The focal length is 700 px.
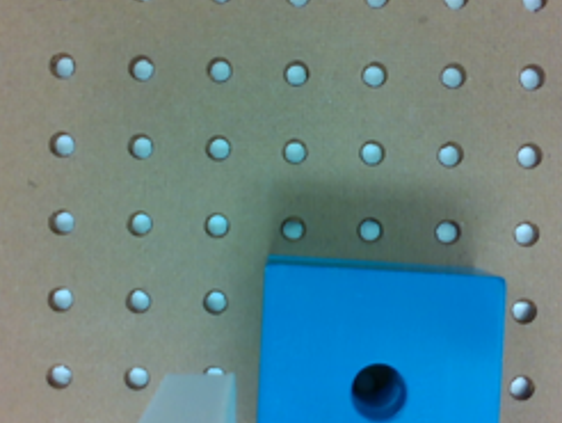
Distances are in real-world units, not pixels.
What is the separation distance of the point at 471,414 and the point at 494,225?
6.3 cm

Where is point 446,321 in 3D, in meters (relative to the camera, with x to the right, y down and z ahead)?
(0.047, 0.031, 0.201)

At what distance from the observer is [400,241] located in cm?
23.0

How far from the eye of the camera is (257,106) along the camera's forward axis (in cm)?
22.8

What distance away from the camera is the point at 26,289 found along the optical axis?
229mm

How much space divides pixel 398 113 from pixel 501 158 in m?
0.04

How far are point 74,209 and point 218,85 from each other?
0.203 ft

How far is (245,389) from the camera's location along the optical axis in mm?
231

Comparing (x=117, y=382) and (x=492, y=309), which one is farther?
(x=117, y=382)

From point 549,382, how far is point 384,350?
68 mm

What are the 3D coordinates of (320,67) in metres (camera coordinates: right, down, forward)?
(0.013, -0.047, 0.228)

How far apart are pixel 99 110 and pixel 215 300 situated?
0.239 ft

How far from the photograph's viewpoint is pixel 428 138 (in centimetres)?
23.0

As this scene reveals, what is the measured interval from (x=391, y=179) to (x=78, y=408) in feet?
0.42

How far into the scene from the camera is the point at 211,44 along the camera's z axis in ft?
0.75

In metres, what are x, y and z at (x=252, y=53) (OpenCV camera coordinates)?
(-0.009, -0.051, 0.228)

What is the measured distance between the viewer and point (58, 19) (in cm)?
22.6

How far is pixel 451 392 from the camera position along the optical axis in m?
0.20

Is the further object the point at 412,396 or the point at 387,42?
the point at 387,42

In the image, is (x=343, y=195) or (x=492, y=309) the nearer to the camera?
(x=492, y=309)

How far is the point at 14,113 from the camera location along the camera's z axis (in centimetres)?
22.7
